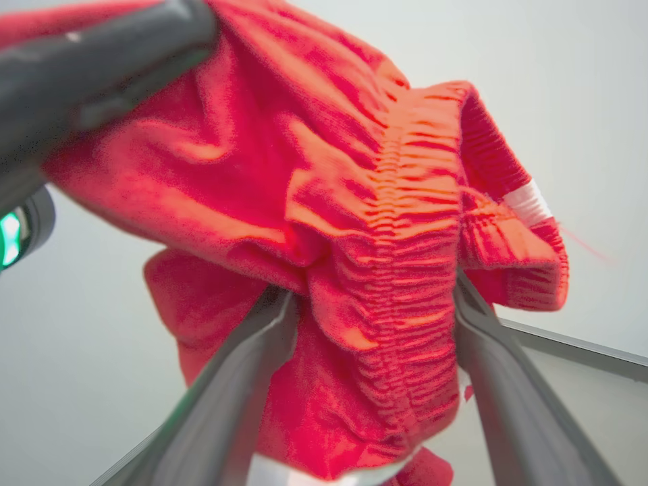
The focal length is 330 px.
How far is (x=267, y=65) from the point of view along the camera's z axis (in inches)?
3.31

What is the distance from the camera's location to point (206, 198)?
0.087 m

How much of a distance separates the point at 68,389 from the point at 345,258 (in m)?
0.612

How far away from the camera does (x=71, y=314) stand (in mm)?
514

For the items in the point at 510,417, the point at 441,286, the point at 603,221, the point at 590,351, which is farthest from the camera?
the point at 590,351

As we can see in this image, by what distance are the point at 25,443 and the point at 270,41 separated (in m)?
0.669

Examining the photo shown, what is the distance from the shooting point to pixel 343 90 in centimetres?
8.8

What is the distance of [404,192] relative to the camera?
80 mm

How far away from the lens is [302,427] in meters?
0.097

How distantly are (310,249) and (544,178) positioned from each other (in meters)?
0.574

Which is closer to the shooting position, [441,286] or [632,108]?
[441,286]

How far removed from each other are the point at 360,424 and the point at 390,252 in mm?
51

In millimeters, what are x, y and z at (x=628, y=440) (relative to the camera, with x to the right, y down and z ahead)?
(505, 330, 487)

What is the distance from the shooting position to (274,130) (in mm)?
89

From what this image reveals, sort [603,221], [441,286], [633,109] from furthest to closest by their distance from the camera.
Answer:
[603,221] > [633,109] > [441,286]

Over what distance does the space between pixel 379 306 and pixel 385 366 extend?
0.053 ft

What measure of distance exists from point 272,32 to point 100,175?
55 mm

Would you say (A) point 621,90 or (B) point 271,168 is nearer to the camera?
(B) point 271,168

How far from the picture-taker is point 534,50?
0.451 meters

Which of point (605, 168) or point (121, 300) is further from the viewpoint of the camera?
point (121, 300)

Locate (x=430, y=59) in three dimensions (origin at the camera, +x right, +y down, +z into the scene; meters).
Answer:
(0.182, -0.315, 0.550)

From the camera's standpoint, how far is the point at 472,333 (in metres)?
0.076

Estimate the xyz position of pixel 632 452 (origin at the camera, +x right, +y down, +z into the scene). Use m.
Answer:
(0.497, 0.341, 0.470)
